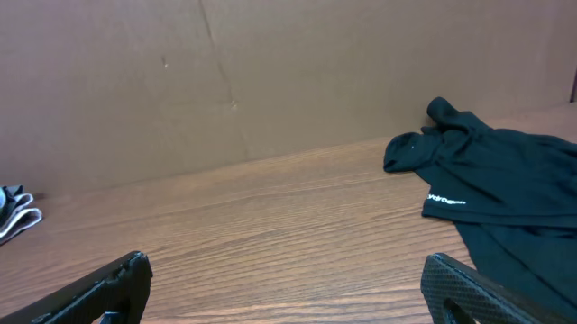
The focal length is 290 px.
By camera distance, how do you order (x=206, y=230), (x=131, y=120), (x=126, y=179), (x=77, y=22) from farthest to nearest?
(x=126, y=179) > (x=131, y=120) > (x=77, y=22) > (x=206, y=230)

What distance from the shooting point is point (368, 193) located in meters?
0.446

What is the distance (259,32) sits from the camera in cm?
52.7

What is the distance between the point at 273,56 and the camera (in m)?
0.546

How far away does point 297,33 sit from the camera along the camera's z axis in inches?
20.80

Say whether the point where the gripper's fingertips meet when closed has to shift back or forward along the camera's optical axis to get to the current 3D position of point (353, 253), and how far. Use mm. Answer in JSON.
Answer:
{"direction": "forward", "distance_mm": 249}

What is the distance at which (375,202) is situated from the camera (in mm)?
424

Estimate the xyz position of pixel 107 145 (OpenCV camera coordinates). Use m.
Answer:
(-0.388, -0.034, 0.633)

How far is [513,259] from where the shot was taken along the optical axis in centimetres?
28.3

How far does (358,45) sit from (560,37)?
0.365m

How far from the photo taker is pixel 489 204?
0.344 metres

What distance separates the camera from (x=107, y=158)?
0.649 metres

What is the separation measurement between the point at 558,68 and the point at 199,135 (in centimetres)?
71.6

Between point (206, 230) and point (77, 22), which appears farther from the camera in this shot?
point (77, 22)

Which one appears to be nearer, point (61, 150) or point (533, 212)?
point (533, 212)

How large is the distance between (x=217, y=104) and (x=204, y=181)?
0.160m

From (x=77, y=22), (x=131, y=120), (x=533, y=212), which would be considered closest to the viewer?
(x=533, y=212)

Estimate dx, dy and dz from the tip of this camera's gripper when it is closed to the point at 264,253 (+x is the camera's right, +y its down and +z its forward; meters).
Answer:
(-0.027, 0.084, 0.281)

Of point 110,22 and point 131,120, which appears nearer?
point 110,22

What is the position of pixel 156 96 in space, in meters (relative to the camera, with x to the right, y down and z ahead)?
(-0.258, -0.128, 0.581)

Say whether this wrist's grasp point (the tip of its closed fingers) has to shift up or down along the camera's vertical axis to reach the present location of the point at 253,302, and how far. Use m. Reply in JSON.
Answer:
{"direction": "down", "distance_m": 0.117}

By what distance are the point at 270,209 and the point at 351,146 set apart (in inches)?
9.50

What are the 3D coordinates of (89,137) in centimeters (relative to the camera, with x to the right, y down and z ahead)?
(-42.1, -5.0, 62.3)

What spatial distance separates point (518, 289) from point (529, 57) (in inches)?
19.35

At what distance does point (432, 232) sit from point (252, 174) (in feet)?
1.142

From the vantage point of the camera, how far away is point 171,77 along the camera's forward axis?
0.564 m

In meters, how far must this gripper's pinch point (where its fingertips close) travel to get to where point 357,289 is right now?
0.238
